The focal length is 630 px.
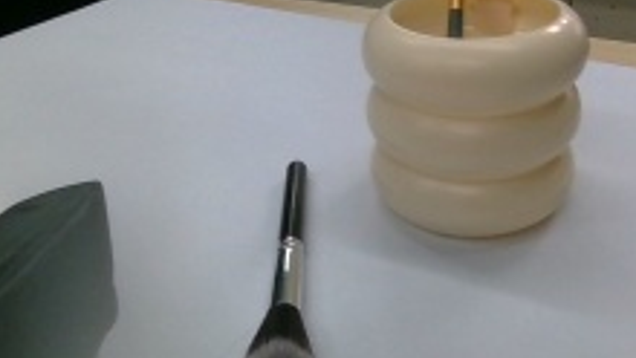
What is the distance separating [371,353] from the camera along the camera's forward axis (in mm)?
247

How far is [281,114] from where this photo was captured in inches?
16.98

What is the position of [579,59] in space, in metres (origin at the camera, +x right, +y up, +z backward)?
(0.112, 0.052, -0.261)

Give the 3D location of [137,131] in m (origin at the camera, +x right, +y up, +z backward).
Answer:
(-0.120, 0.032, -0.429)

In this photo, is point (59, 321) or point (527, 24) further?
point (527, 24)

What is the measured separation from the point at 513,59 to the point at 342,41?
0.304m

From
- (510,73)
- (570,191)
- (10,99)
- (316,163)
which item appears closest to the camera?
(510,73)

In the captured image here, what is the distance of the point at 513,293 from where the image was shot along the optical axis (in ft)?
0.875

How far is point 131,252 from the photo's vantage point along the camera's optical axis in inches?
12.51

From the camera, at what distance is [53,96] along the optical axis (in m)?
0.491

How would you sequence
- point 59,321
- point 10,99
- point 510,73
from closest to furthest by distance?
point 59,321
point 510,73
point 10,99

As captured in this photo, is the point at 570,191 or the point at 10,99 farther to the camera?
the point at 10,99

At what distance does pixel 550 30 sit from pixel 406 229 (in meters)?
0.117

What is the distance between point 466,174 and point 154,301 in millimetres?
150

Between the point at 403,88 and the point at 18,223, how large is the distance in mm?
207

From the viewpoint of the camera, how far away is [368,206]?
1.083ft

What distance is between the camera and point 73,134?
1.426ft

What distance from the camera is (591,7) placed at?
1.471m

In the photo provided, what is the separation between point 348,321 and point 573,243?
114mm

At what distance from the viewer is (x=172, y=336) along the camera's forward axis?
267mm

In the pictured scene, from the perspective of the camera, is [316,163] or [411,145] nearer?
[411,145]

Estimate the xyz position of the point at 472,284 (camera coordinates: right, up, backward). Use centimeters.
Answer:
(6.8, -4.6, -27.4)

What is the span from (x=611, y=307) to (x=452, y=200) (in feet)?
0.263
